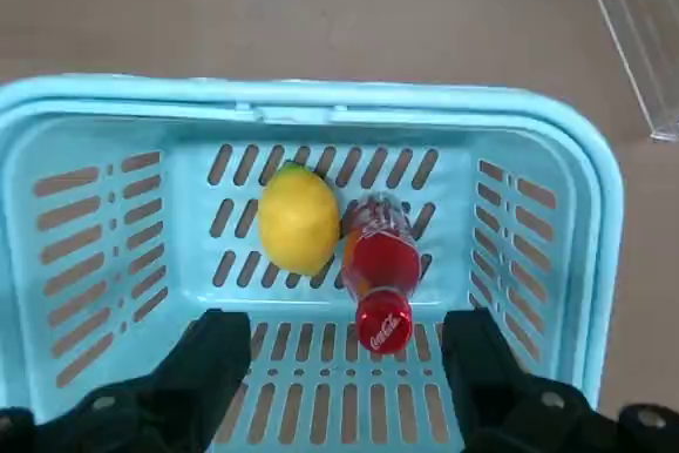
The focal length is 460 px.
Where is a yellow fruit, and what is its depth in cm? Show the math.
Pixel: (298, 220)
Edges: (278, 266), (318, 175)
Size in pixels = √((318 − 278)² + (266 − 175)²) = 99 px
True size ≈ 7.7 cm
Distance from the camera = focal length × true size / size in pixels = 460 × 7.7 / 99 = 35.8 cm
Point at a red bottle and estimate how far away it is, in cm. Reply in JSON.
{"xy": [385, 262], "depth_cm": 26.5}
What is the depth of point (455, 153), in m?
0.389
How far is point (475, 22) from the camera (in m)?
0.372
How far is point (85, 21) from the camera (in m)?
0.363
